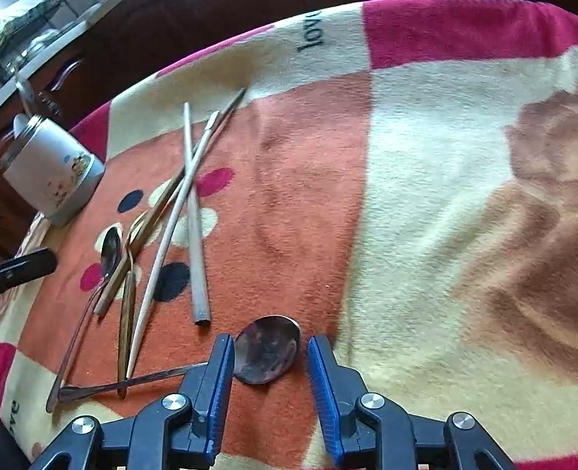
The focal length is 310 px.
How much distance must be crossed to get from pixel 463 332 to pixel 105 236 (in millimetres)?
265

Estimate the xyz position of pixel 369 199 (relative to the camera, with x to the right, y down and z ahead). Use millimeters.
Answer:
(41, -19, 152)

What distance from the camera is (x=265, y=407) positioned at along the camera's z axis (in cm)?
11.3

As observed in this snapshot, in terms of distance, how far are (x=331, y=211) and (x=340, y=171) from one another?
0.098 ft

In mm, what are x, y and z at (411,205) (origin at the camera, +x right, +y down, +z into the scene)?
(60, -15, 142)

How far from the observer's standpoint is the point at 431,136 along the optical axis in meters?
0.165

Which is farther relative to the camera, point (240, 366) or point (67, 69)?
point (67, 69)

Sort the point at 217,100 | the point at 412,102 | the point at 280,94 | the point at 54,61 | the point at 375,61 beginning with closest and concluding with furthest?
the point at 412,102 < the point at 375,61 < the point at 280,94 < the point at 217,100 < the point at 54,61

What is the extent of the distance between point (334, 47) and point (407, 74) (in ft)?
0.226

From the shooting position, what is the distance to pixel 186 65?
287 millimetres

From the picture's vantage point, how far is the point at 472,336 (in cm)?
9.4

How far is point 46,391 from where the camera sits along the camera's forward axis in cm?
16.5

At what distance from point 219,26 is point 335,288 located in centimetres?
102.0

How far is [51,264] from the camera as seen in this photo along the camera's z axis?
163 millimetres

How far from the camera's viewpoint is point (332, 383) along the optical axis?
0.271 feet

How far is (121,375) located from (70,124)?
1.040 m

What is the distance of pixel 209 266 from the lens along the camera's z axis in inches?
6.80

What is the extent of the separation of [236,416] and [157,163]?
0.795 feet

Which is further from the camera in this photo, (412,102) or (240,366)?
(412,102)

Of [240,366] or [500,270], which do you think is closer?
[500,270]

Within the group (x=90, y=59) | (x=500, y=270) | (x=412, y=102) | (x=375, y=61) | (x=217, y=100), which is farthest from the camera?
(x=90, y=59)

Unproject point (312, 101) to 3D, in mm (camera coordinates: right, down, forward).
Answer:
(19, -102, 219)

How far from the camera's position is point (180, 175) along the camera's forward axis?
22.7 centimetres
